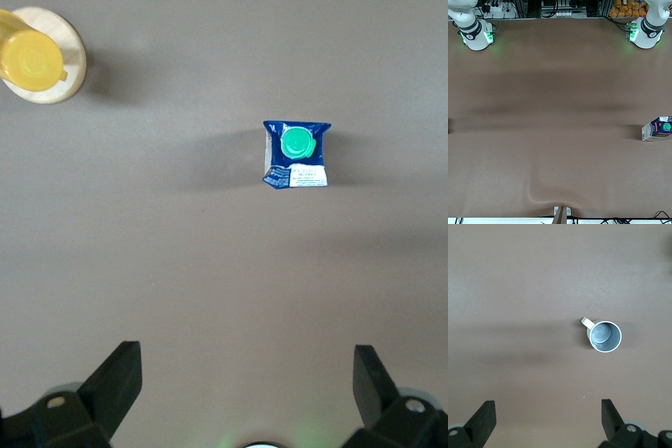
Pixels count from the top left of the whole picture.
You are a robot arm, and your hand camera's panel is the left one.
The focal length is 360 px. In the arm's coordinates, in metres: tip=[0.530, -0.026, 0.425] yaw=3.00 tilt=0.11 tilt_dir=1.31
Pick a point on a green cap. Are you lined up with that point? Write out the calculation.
Green cap: at (297, 143)
Spot straight below the gripper: (267, 215)
Offset right in the picture ≈ 0.035 m
Offset up in the picture ≈ 0.106 m
Picture right, in the arm's axes = (cos(yaw), sin(yaw)) = (cos(3.00), sin(3.00)) = (-0.990, 0.141)
Picture up, in the arm's axes = (-sin(yaw), cos(yaw)) = (-0.141, -0.990)
Move = offset right × picture right + offset up × picture up = 0.035 × (-0.990, 0.141) + 0.106 × (-0.141, -0.990) = (-0.050, -0.100) m
New position = tip + move = (0.530, -0.026) + (-0.050, -0.100) = (0.480, -0.126) m
Distance to move = √((-0.050)² + (-0.100)²) = 0.112 m
Lined up (within 0.02 m)? 0.112 ≥ 0.02, so no
